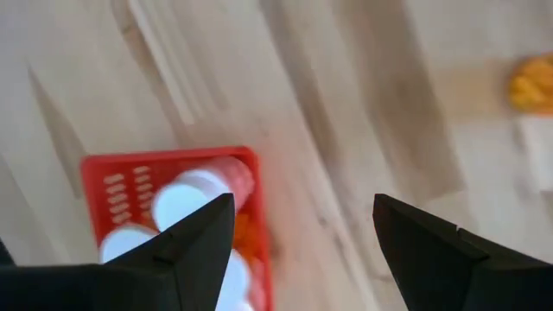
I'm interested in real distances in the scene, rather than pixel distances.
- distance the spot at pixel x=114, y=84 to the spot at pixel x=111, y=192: 3.5 in.
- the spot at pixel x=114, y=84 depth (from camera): 8.6 in.
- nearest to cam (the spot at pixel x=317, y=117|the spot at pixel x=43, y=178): The spot at pixel x=317, y=117.
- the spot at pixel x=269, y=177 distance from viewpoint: 8.5 in.
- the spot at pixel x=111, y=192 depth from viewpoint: 7.3 in.
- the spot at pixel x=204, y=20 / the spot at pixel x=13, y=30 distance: 6.3 in.
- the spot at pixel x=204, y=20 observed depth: 7.8 in.
